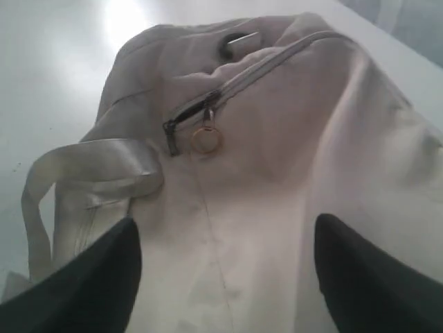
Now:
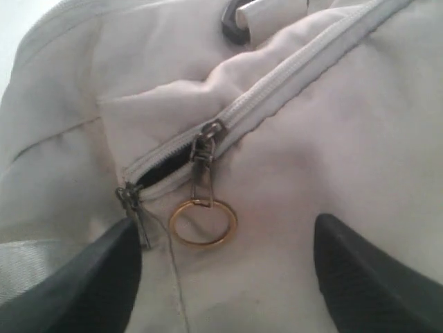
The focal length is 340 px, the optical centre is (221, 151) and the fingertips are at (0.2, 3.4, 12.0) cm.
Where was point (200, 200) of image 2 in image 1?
[207, 127]
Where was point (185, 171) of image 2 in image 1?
[200, 113]
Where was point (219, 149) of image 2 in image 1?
[217, 103]
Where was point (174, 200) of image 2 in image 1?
[193, 129]
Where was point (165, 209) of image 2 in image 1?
[187, 134]
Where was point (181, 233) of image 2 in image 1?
[195, 146]
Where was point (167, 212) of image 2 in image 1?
[189, 135]
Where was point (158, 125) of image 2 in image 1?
[189, 91]
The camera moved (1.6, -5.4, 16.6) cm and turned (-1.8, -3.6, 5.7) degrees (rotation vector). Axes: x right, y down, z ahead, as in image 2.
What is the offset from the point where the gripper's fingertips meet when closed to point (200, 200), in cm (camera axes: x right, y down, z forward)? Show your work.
Match in image 1: (207, 127)
Lens distortion: small
With the camera's turn undone = (207, 127) rotated by (1.8, 3.6, -5.7) degrees = (225, 117)
Disparity in y = 117 - 200 = -83 px
Pixels from centre = 117 - 151 = -34 px
Depth = (focal length * move down - pixels from centre * move ahead) / disparity = (340 * (-5.4) - (-34) * 16.6) / (-83) = (-1836 - (-564.4)) / (-83) = -1271.6 / (-83) = 15.3 cm
Right of the camera = (x - centre x) * depth / focal length = (200 - 221) * 15.3 / 340 = -0.9 cm
Down from the camera = (y - centre y) * depth / focal length = (200 - 151) * 15.3 / 340 = 2.2 cm
Offset = (right, down, depth) - fingertips = (-0.9, 2.2, 15.3) - (0.2, 3.4, 12.0) = (-1.1, -1.2, 3.3) cm
If I closed now, would that point be between the fingertips? no
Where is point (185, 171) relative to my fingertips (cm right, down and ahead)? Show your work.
Match in image 1: (200, 113)
Lens distortion: small
With the camera's turn undone = (200, 113) rotated by (1.8, 3.6, -5.7) degrees = (217, 103)
Disparity in y = 103 - 171 = -68 px
Pixels from centre = 103 - 151 = -48 px
Depth = (focal length * move down - pixels from centre * move ahead) / disparity = (340 * (-5.4) - (-48) * 16.6) / (-68) = (-1836 - (-796.8)) / (-68) = -1039.2 / (-68) = 15.3 cm
Right of the camera = (x - centre x) * depth / focal length = (185 - 221) * 15.3 / 340 = -1.6 cm
Down from the camera = (y - centre y) * depth / focal length = (171 - 151) * 15.3 / 340 = 0.9 cm
Offset = (right, down, depth) - fingertips = (-1.6, 0.9, 15.3) - (0.2, 3.4, 12.0) = (-1.8, -2.5, 3.3) cm
If I closed now, would that point be between the fingertips? no
